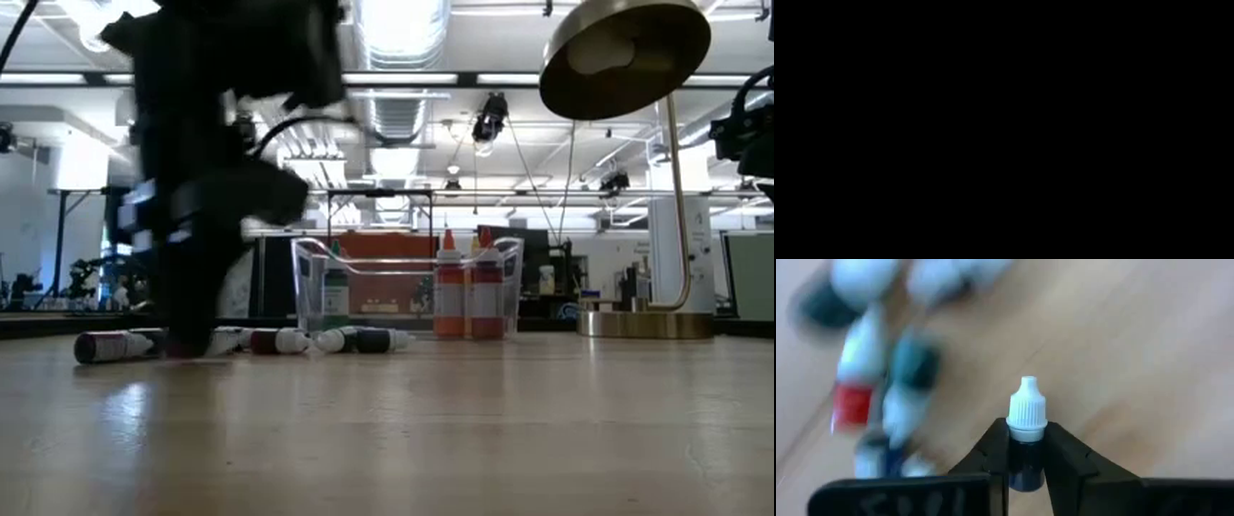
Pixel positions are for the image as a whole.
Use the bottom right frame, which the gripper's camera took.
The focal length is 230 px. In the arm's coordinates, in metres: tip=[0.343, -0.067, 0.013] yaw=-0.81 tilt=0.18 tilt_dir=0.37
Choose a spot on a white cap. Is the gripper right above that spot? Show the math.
White cap: at (1026, 409)
Going straight down, the gripper lands at: (1028, 430)
Error right in the picture: about -0.003 m
Error up in the picture: about 0.014 m
Picture right, in the arm's axes = (cos(yaw), sin(yaw)) = (cos(-0.81), sin(-0.81)) = (0.689, -0.724)
Picture up, in the arm's axes = (-sin(yaw), cos(yaw)) = (0.724, 0.689)
Move = error right * picture right + error up * picture up = -0.003 * (0.689, -0.724) + 0.014 * (0.724, 0.689) = (0.008, 0.012) m
Target = tip + move = (0.343, -0.067) + (0.008, 0.012) = (0.351, -0.055) m
Length of the move = sqrt(0.008^2 + 0.012^2) = 0.014 m
Lined up (within 0.02 m)? 0.014 < 0.02, so yes
